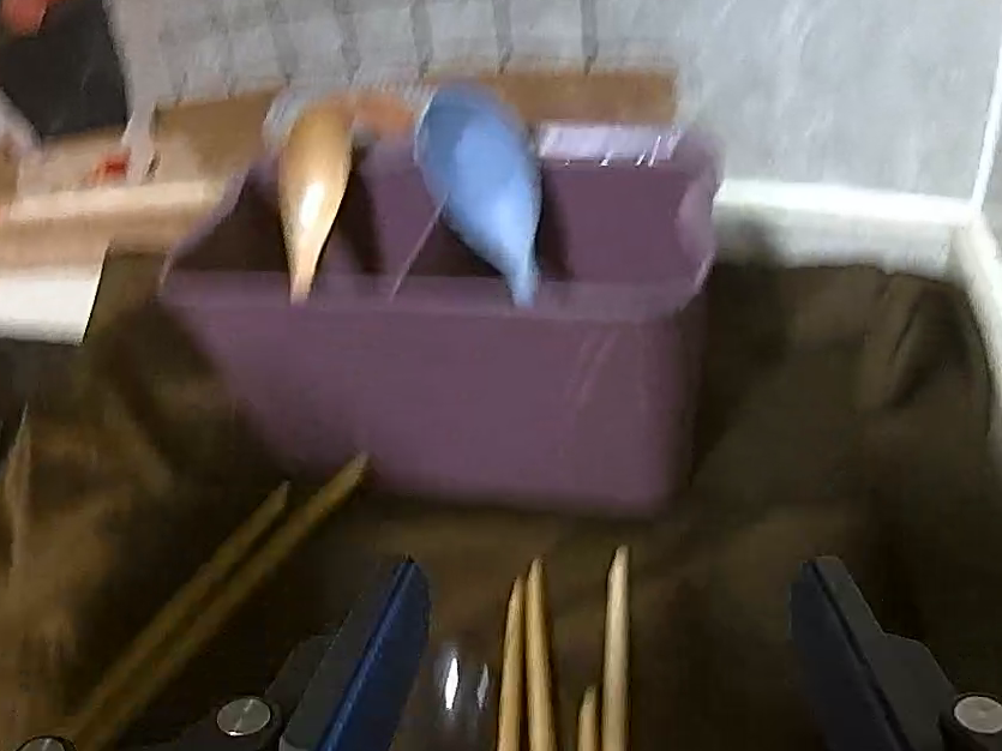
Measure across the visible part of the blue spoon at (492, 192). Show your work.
Actual size ≈ 3.9 cm
Edges: (441, 216), (539, 172)
Apparent size = √((539 - 441)² + (216 - 172)²) = 107 px
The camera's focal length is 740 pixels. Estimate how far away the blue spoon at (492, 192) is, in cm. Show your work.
Depth = focal length × actual size / apparent size = 740 × 3.9 / 107 = 27.0 cm
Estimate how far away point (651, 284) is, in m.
0.28
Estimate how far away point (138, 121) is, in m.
0.37
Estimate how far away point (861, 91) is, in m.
0.30
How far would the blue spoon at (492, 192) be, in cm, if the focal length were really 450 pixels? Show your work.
Depth = focal length × actual size / apparent size = 450 × 3.9 / 107 = 16.4 cm
